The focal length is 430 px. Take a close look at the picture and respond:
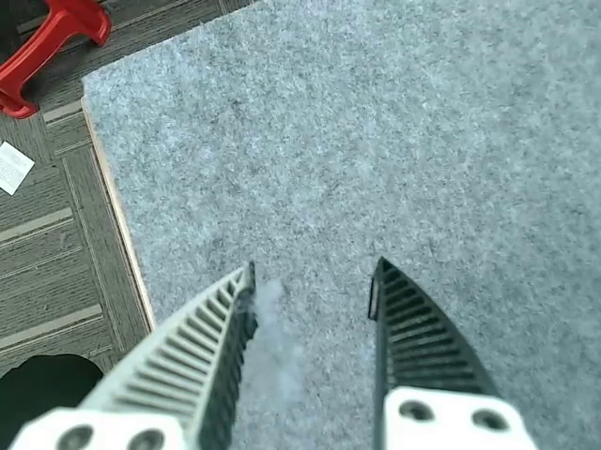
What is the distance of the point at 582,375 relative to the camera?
238mm

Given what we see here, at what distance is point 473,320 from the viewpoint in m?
0.246

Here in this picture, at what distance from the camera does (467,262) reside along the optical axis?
9.70 inches

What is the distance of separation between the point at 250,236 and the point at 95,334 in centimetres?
99.3

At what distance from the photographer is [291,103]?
0.828 ft

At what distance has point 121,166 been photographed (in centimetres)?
25.1

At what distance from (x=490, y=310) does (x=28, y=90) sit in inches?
48.52

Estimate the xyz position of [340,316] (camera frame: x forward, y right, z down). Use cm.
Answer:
(24.6, 2.7, 5.4)

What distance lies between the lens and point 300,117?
0.252 meters

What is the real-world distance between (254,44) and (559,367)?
25.3 centimetres

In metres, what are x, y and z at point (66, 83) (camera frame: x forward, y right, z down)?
(1.100, -0.579, -0.353)

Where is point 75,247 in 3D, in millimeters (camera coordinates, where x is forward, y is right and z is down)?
(1077, -543, 63)

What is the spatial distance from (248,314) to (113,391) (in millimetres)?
43

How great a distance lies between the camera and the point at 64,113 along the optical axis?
107.0 centimetres

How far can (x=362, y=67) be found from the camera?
25.2 centimetres

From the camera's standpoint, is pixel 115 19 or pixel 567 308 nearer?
pixel 567 308

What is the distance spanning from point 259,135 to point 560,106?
0.570 feet

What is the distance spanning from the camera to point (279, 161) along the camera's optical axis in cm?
25.1

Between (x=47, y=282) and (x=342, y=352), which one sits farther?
(x=47, y=282)

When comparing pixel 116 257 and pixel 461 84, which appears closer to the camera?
pixel 461 84

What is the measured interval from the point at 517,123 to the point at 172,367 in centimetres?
23.7
